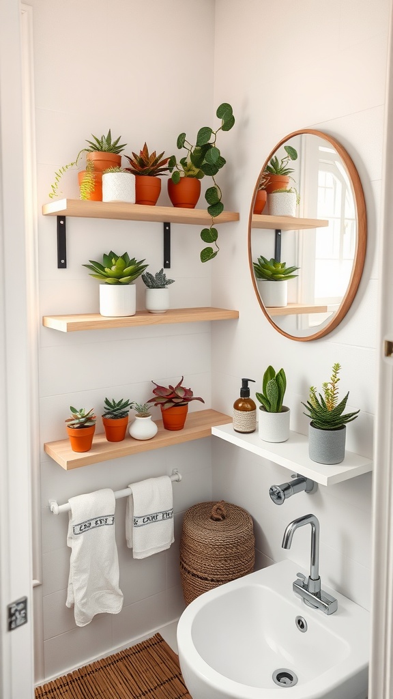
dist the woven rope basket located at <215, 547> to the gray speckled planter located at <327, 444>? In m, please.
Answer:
0.617
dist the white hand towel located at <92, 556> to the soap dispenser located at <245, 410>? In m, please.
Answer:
0.668
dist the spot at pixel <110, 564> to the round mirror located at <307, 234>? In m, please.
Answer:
1.206
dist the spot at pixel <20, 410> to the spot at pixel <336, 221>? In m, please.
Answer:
1.064
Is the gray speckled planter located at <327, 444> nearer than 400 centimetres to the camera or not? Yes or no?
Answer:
Yes
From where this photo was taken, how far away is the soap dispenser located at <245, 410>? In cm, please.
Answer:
226.6
